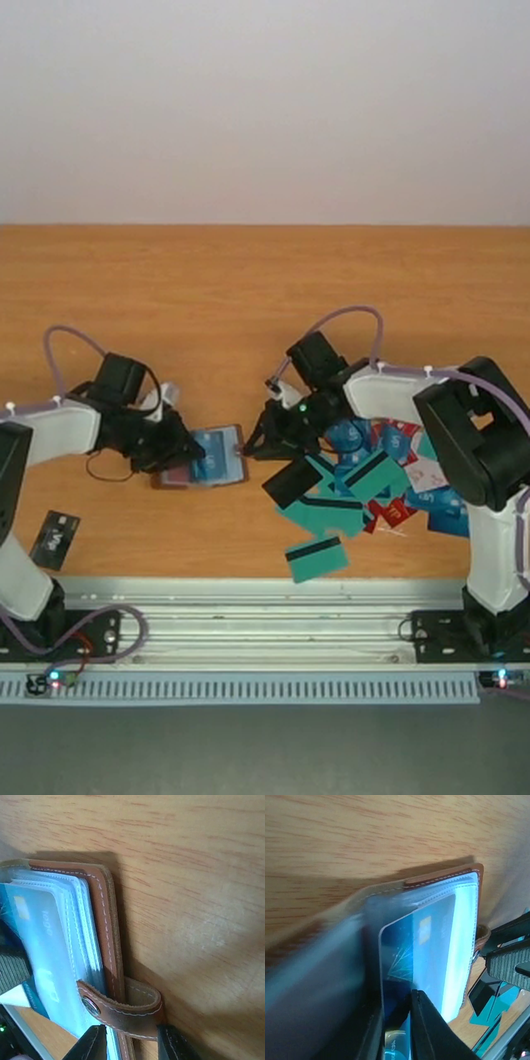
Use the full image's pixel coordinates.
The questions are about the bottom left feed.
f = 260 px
(1) What's the distance from my viewpoint to the card holder near (107, 918)?
A) 8.3 cm B) 5.0 cm
Solution: A
(2) What lateral and vertical jog brings the TCP onto the line toward the card holder near (107, 918)?
A) left by 0.8 cm, down by 4.5 cm B) left by 0.8 cm, up by 4.5 cm
Solution: B
